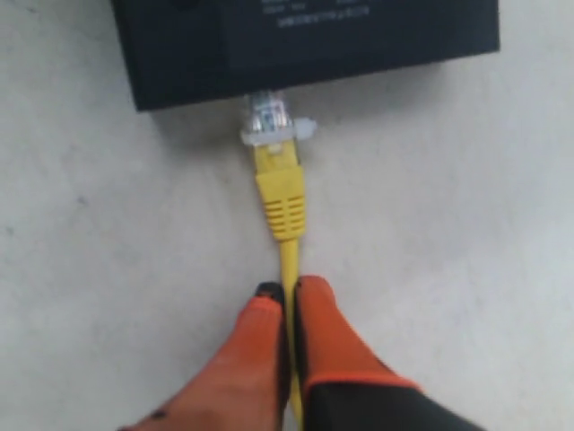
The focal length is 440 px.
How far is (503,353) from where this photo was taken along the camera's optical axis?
0.148 metres

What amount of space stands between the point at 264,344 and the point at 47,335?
6.6 cm

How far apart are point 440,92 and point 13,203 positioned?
115 millimetres

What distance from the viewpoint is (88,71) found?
10.5cm

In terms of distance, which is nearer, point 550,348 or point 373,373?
point 373,373

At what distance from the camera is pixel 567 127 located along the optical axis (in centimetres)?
13.6

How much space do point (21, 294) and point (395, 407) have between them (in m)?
0.096

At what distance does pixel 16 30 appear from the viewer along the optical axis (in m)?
0.100

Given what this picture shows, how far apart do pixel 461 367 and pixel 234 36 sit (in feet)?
0.410

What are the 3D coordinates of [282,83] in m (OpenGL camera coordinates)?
(-0.001, 0.023, -0.091)

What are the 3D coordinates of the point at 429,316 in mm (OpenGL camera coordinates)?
(45, -37, -139)

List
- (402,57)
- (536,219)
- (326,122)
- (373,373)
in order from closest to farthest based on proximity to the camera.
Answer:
(373,373)
(402,57)
(326,122)
(536,219)

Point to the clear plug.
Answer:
(268, 116)

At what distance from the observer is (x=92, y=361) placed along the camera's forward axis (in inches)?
4.71

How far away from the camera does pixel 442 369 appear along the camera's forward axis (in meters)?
0.144

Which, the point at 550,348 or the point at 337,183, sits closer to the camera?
the point at 337,183

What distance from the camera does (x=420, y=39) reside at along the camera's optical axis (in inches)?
3.76

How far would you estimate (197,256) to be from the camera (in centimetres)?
12.0
